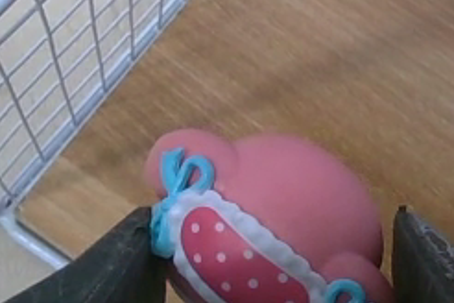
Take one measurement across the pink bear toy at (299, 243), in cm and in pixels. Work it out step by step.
Real size: about 3.9 cm
Edge pixels: (164, 258), (383, 235)
Size in the image = sqrt((383 - 164)^2 + (258 - 235)^2) = 220 px
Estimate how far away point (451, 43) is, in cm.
22.2
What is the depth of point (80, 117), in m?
0.201
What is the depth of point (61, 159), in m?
0.193
